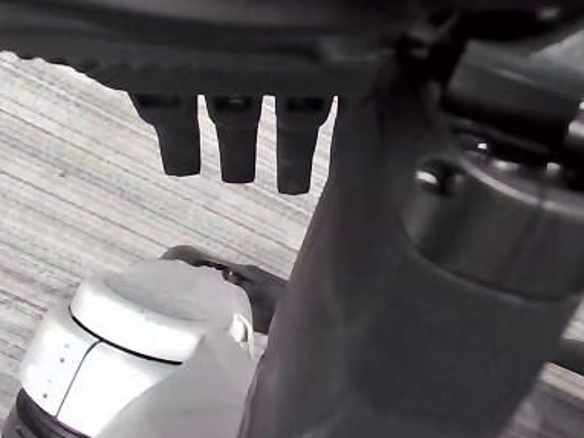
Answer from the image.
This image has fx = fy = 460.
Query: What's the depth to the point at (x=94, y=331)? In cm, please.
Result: 25.8
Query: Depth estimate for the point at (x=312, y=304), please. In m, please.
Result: 0.084
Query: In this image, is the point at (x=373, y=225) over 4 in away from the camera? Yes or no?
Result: No.
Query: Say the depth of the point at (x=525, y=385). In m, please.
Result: 0.064
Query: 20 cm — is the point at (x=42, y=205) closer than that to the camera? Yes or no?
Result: No.
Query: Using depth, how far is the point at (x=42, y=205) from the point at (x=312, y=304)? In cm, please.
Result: 59.3
